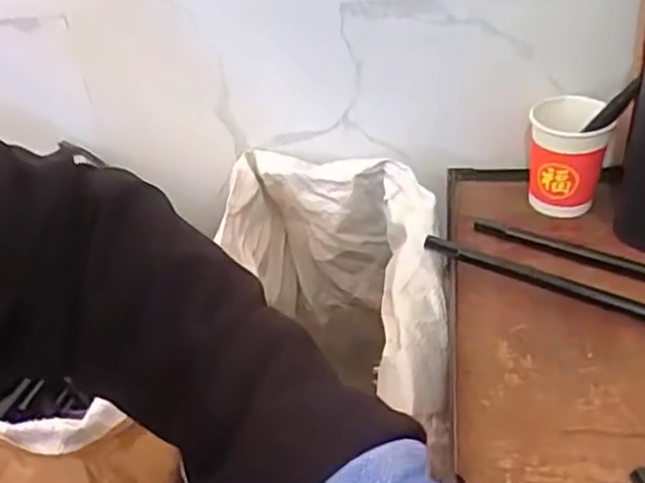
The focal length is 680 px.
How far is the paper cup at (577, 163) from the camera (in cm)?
59.0
